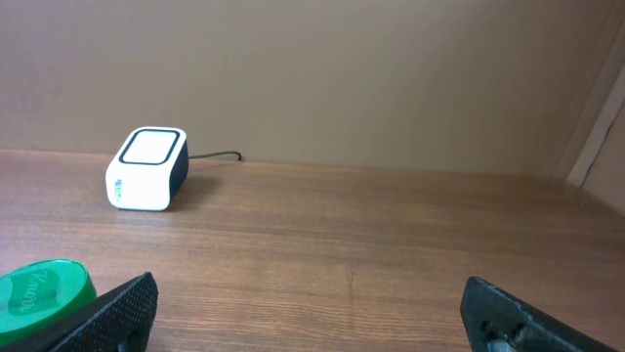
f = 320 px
How far laterally do the gripper fingers have to travel to be aligned with the green-lidded jar? A rough figure will do. Tell me briefly.
7 inches left, approximately.
How far is the green-lidded jar from where the picture was taken? A rough figure will do. Tell me briefly.
Its depth is about 8 inches.
